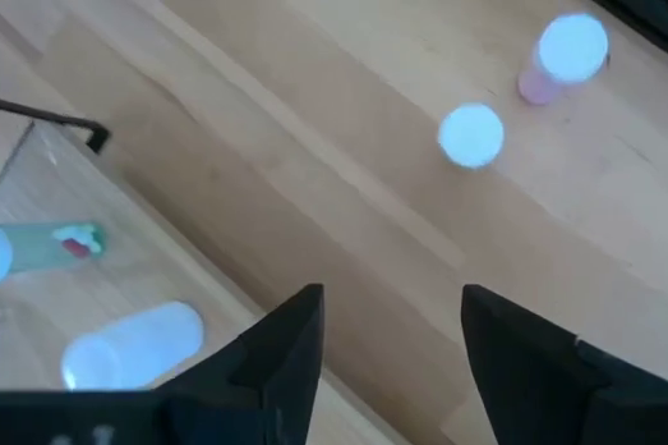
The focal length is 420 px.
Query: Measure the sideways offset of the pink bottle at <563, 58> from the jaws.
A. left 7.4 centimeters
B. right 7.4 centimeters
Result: B
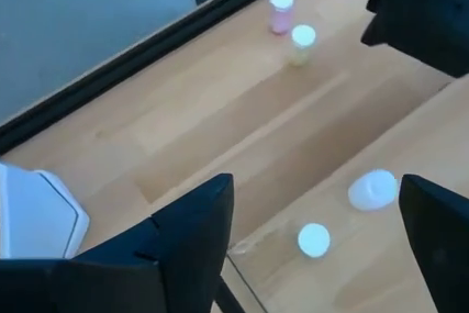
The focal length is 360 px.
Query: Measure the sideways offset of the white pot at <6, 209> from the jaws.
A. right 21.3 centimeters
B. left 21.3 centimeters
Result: B
